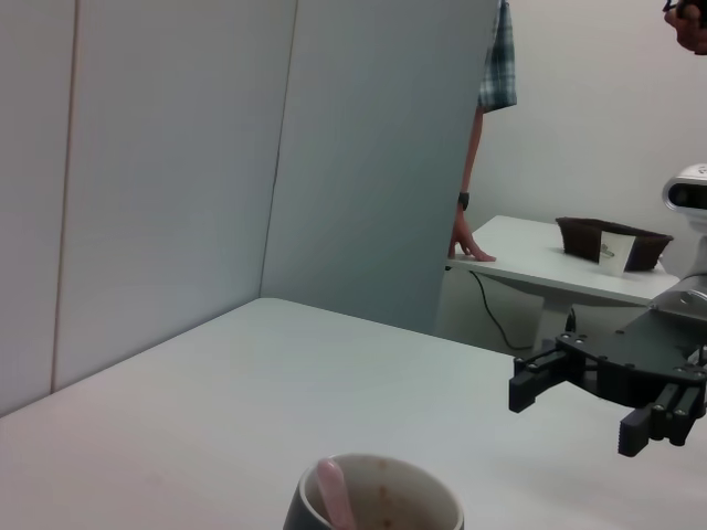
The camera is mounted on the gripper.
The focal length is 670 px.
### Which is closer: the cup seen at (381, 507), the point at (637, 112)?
the cup seen at (381, 507)

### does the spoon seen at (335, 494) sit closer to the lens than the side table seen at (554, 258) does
yes

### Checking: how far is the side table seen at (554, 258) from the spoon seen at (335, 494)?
approximately 1660mm

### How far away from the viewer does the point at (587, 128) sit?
approximately 2287mm

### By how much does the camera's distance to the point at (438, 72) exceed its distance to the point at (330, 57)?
approximately 200mm

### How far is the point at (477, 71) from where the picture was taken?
approximately 1189mm

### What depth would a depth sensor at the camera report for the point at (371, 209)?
approximately 1091mm

